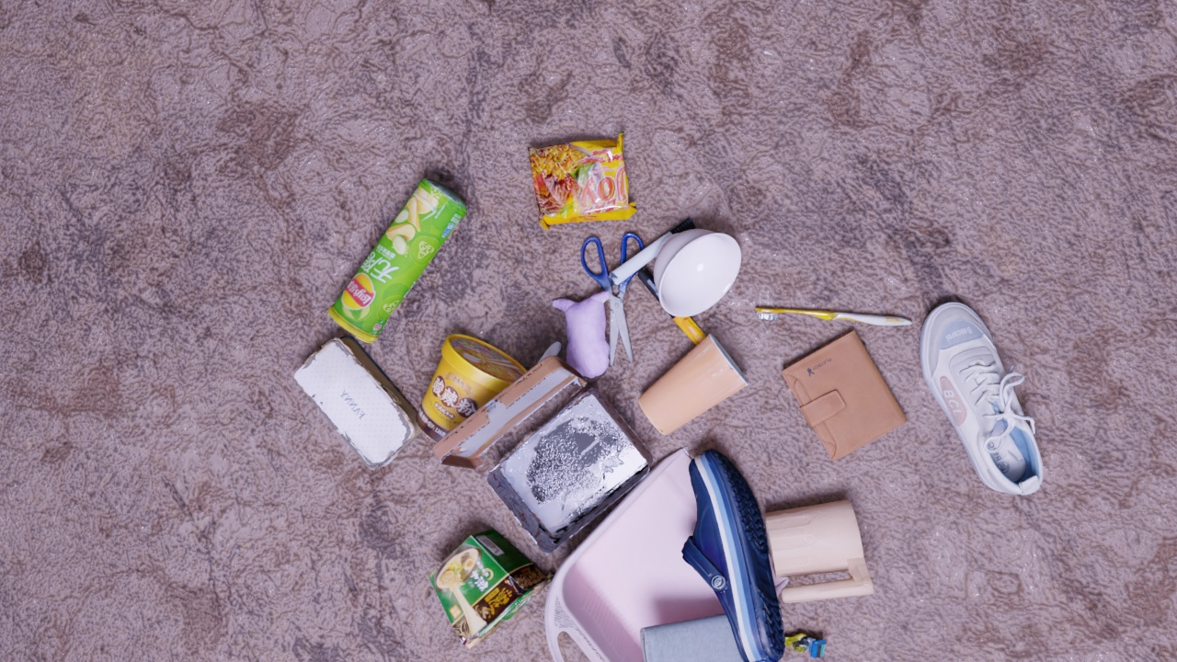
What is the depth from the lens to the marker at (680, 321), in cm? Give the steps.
Edges: (640, 270), (701, 341)
Actual span parallel to the image plane ~ 11.9 cm
Span in the image = sqrt((701 - 640)**2 + (341 - 270)**2) = 94 px
Focal length ~ 840 px
Depth = focal length * actual span / span in the image = 840 * 11.9 / 94 = 106.3 cm
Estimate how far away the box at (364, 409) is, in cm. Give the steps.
Edges: (316, 351), (402, 450)
Actual span parallel to the image plane ~ 17.0 cm
Span in the image = sqrt((402 - 316)**2 + (450 - 351)**2) = 131 px
Depth = focal length * actual span / span in the image = 840 * 17.0 / 131 = 109.0 cm
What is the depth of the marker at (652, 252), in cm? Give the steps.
Edges: (611, 283), (692, 224)
Actual span parallel to the image plane ~ 12.7 cm
Span in the image = sqrt((692 - 611)**2 + (283 - 224)**2) = 100 px
Depth = focal length * actual span / span in the image = 840 * 12.7 / 100 = 106.7 cm
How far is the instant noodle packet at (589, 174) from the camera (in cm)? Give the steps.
Edges: (533, 190), (627, 175)
Actual span parallel to the image plane ~ 12.0 cm
Span in the image = sqrt((627 - 533)**2 + (190 - 175)**2) = 95 px
Depth = focal length * actual span / span in the image = 840 * 12.0 / 95 = 106.1 cm
